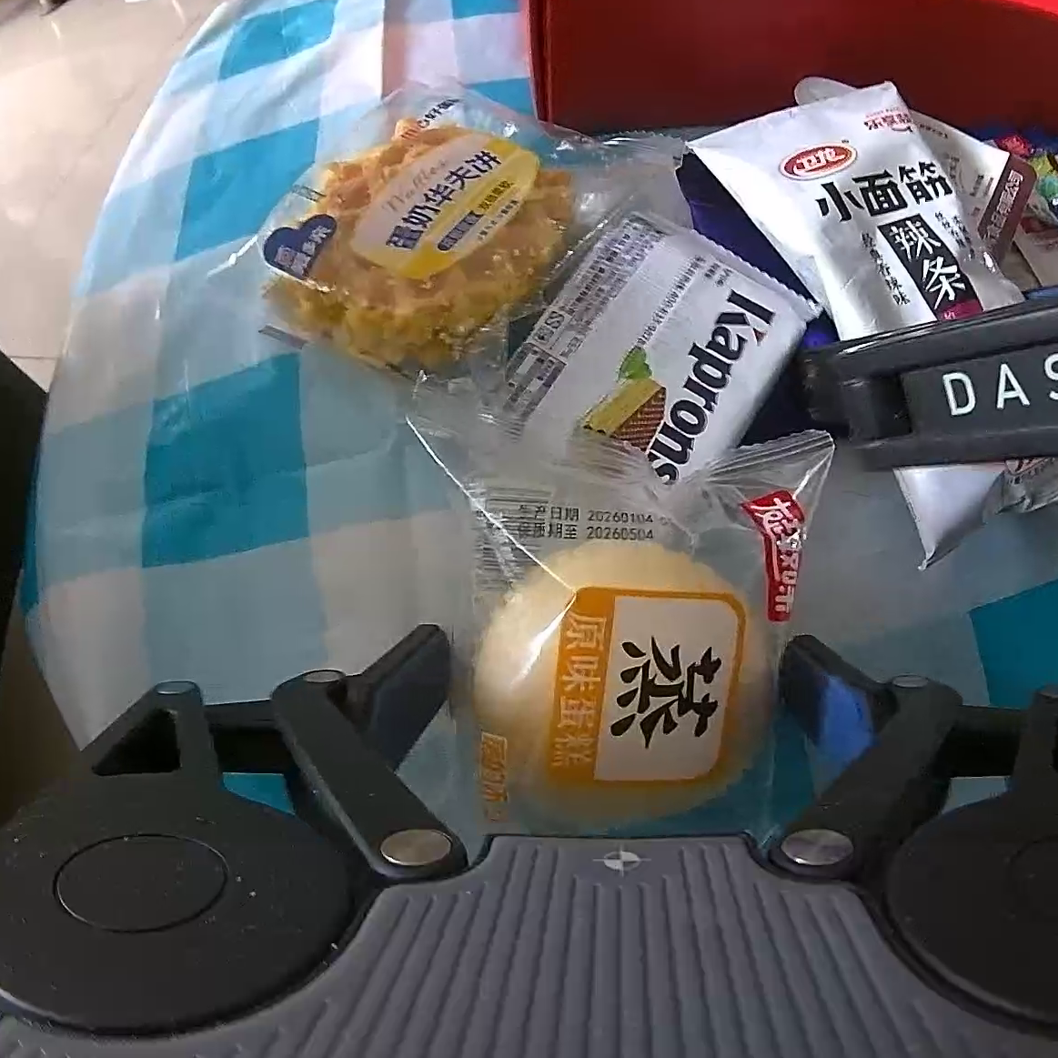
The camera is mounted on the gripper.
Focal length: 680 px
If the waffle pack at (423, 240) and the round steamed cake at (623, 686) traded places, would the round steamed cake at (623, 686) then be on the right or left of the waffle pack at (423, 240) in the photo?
Left
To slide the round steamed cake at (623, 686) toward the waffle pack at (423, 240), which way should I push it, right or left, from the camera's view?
Left
